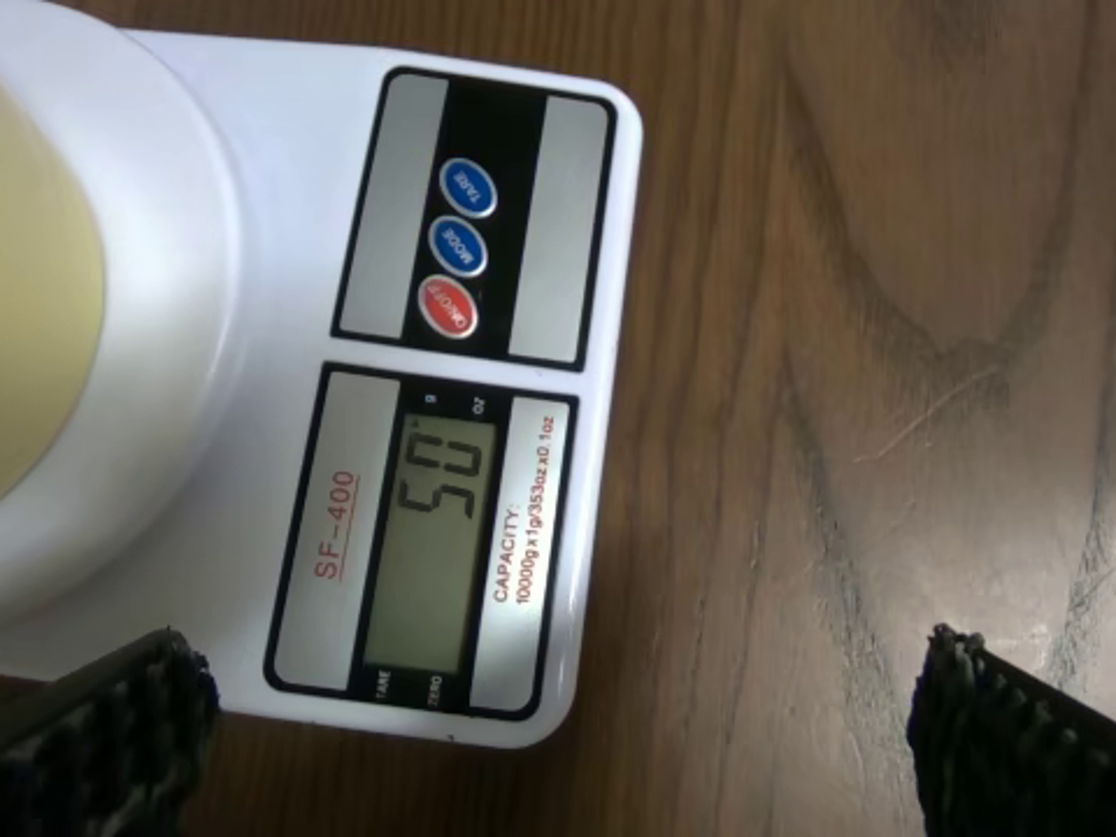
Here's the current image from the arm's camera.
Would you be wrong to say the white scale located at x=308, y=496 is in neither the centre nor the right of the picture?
no
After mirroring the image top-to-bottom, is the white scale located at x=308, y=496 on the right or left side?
left
